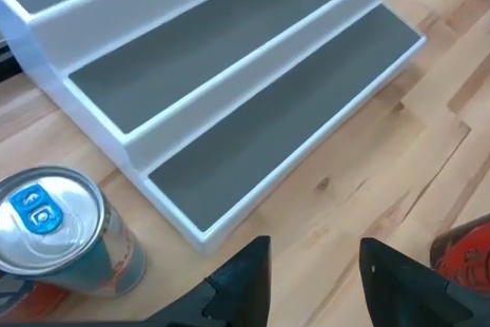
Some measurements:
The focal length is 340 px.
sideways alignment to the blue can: 113mm left.
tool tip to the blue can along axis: 38mm.
